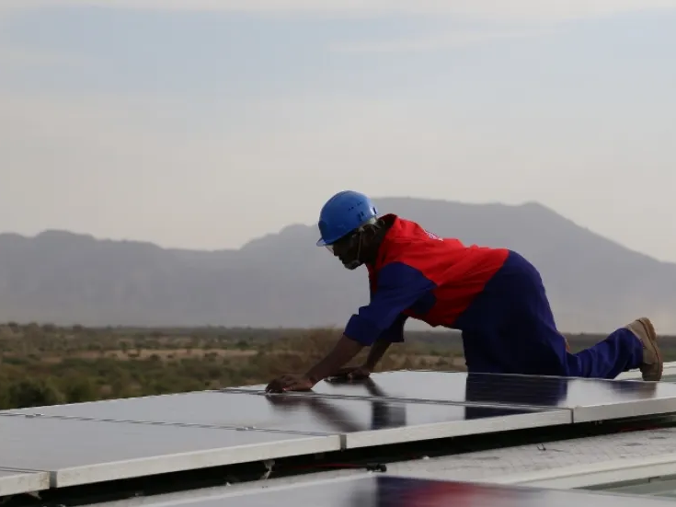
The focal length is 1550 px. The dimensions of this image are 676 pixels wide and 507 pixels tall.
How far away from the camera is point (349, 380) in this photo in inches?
319

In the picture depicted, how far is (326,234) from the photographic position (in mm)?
7798

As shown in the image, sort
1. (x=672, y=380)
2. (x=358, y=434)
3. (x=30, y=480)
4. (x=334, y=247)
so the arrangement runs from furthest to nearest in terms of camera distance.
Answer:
(x=672, y=380), (x=334, y=247), (x=358, y=434), (x=30, y=480)

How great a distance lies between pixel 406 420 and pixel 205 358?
70.1 metres

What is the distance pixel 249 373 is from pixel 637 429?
6244 cm

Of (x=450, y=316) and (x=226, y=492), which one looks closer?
(x=226, y=492)

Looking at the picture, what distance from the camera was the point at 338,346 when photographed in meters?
7.25

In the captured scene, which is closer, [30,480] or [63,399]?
[30,480]

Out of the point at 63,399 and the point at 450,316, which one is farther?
the point at 63,399

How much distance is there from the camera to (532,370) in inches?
340

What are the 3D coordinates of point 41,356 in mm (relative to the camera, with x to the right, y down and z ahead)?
(-14336, 4987, 75117)

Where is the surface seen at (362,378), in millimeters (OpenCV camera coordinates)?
(131, 662, 8195)

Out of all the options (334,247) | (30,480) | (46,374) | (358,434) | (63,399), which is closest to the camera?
(30,480)

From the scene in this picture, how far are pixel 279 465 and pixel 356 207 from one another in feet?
8.38

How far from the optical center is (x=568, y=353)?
28.6 ft

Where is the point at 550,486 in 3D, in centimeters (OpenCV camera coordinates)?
(66, 72, 480)

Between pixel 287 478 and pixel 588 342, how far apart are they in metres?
69.0

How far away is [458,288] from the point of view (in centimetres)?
831

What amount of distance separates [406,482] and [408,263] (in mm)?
4028

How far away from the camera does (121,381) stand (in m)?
63.4

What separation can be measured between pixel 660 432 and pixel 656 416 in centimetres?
53

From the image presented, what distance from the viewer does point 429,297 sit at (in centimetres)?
821

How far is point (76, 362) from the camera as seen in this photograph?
72600 mm
